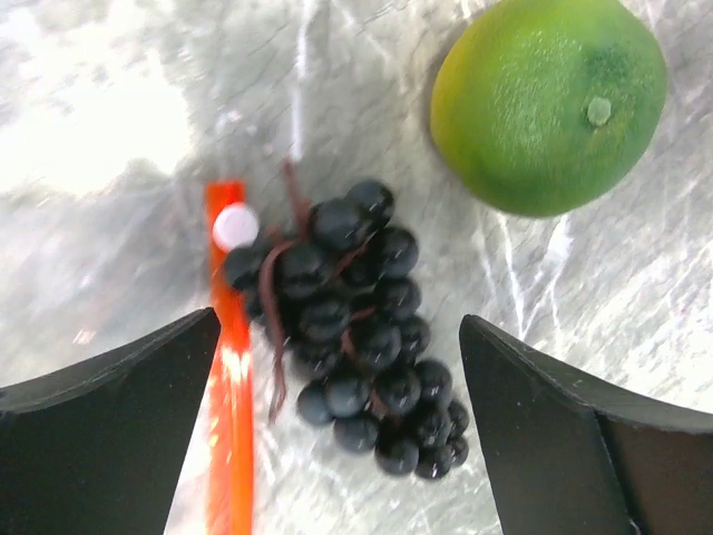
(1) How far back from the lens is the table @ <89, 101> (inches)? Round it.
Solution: The table @ <89, 101> sits about 5 inches away.
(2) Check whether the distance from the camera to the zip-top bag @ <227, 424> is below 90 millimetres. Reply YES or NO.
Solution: NO
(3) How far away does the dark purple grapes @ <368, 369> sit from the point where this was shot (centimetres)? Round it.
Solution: Looks like 16 centimetres.
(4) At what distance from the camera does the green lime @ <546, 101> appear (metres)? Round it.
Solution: Roughly 0.12 metres.
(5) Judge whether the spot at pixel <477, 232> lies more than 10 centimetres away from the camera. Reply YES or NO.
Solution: YES
